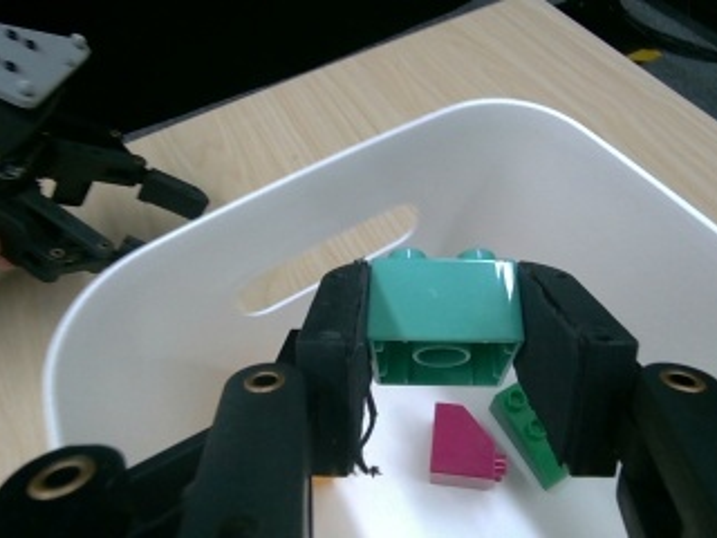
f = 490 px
**The teal brick located at (442, 317) — depth?**
Estimated at 9.6cm.

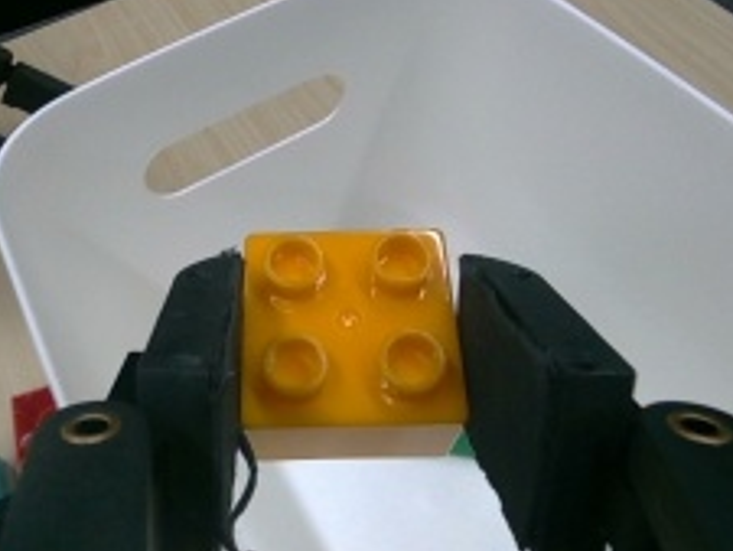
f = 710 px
**The orange block located at (350, 340) — depth?**
Estimated at 10.1cm.

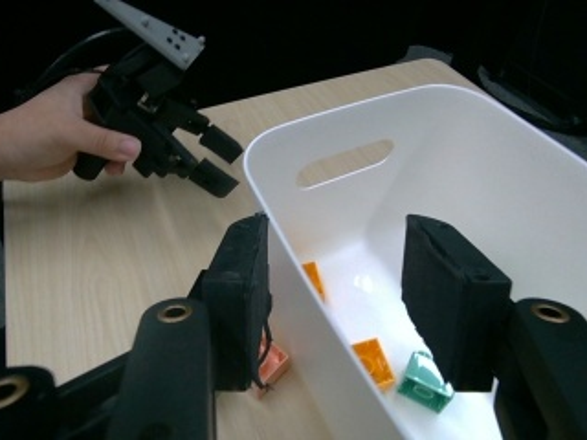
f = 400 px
**The green brick located at (424, 382) — depth?**
Estimated at 26.5cm.

